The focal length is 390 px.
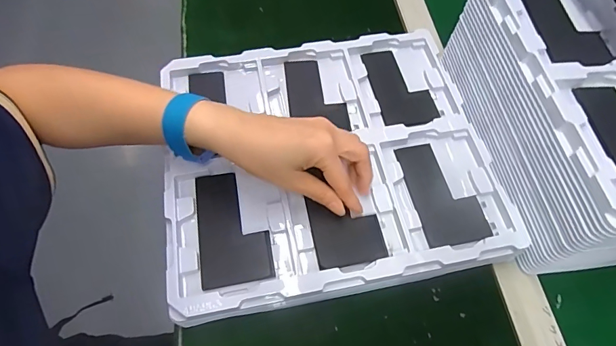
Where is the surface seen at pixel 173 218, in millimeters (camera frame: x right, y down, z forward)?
(-121, 41, 358)

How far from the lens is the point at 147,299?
0.582 metres

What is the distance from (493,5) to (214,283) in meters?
0.372

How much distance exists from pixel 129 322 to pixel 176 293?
0.304 meters

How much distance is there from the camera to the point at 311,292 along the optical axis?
32.9 centimetres

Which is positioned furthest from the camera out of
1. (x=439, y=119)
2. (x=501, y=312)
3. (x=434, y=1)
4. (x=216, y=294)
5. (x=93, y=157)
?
(x=434, y=1)

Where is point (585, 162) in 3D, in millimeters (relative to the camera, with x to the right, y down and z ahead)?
(210, -8, 296)

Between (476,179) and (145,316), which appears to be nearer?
(476,179)

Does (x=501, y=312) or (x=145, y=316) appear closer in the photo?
(x=501, y=312)

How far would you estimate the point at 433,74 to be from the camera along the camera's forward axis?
1.470 feet

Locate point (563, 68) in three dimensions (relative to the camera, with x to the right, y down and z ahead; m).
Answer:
(0.219, -0.090, 0.335)

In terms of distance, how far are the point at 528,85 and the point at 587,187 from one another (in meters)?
0.103

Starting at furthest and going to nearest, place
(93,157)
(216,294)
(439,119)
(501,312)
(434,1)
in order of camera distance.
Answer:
(434,1) → (93,157) → (439,119) → (501,312) → (216,294)

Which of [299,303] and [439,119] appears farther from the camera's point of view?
[439,119]

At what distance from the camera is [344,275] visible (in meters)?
0.333

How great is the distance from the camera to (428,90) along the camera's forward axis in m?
0.440

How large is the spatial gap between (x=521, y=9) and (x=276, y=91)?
0.847ft

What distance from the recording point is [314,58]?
0.461 metres

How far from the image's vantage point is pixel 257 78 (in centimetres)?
46.1

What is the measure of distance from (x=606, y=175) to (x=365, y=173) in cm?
18.2

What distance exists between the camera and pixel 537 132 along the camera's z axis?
342mm

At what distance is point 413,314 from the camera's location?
0.359m

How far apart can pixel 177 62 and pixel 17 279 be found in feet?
0.885
